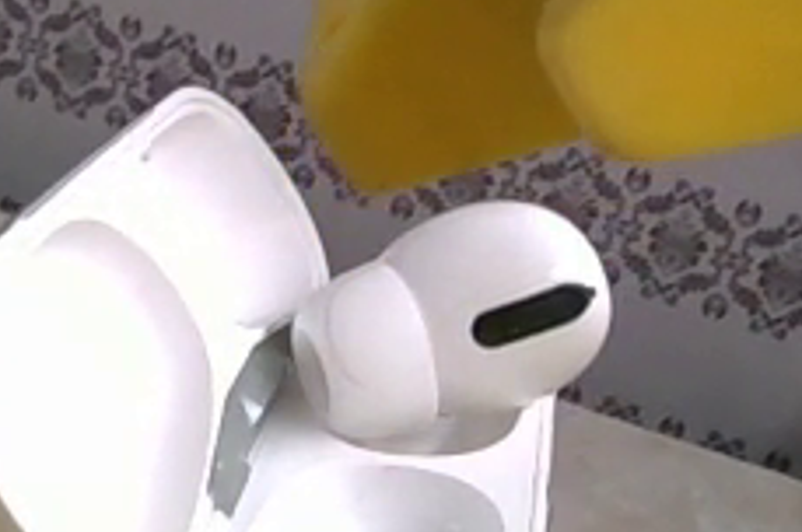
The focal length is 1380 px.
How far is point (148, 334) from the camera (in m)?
0.09
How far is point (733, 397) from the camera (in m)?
0.75
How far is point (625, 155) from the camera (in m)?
0.12
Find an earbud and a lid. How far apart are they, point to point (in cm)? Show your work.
Earbud: pixel (481, 309), depth ≈ 9.6 cm
Lid: pixel (40, 411), depth ≈ 7.4 cm
Gap in the image plane ≈ 2.6 cm
Depth gap = 9.6 - 7.4 = 2.2 cm
Distance = √(gap in the image plane² + depth gap²) = √(2.6² + 2.2²) = 3.4 cm
